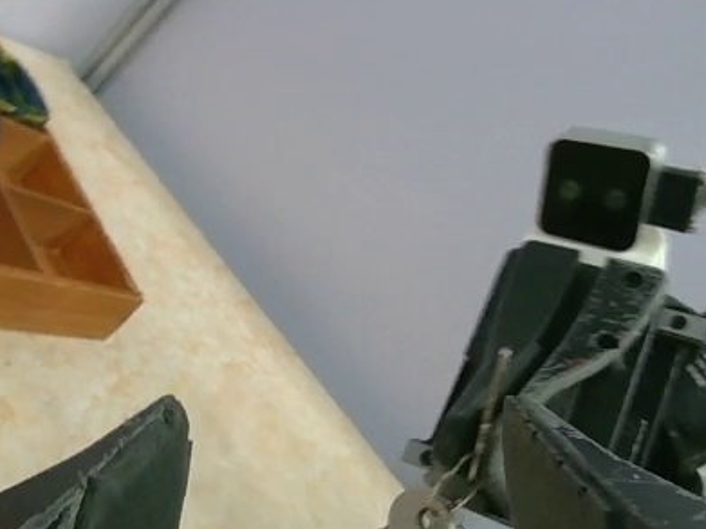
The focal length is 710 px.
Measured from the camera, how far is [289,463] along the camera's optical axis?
612mm

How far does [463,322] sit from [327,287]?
164mm

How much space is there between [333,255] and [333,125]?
0.151 meters

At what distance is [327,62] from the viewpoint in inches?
33.06

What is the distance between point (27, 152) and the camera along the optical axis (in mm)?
568

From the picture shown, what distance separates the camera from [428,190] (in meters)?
0.804

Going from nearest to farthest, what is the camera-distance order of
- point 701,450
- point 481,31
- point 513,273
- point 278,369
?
point 513,273 → point 701,450 → point 278,369 → point 481,31

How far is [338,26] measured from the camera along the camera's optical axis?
2.744 feet

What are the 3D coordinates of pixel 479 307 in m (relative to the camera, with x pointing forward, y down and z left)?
(0.786, 0.049, -0.140)

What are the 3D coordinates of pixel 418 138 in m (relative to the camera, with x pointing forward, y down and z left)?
(0.808, -0.140, -0.072)

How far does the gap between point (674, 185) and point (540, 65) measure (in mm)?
539

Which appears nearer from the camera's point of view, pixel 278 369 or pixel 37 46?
pixel 278 369

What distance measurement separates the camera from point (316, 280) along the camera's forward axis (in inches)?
33.03

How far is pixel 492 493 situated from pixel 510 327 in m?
0.068

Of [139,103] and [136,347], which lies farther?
[139,103]

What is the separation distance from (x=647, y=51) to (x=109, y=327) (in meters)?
0.593

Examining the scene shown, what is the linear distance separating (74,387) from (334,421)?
347 mm

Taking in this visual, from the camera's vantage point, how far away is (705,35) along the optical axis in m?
0.726

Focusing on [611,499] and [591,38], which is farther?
[591,38]

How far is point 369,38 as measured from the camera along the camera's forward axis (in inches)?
32.50

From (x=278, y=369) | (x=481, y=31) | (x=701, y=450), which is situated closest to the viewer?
(x=701, y=450)

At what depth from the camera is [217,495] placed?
0.498 metres

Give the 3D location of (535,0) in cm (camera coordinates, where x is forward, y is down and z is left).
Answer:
(77.4, -27.8, -19.3)
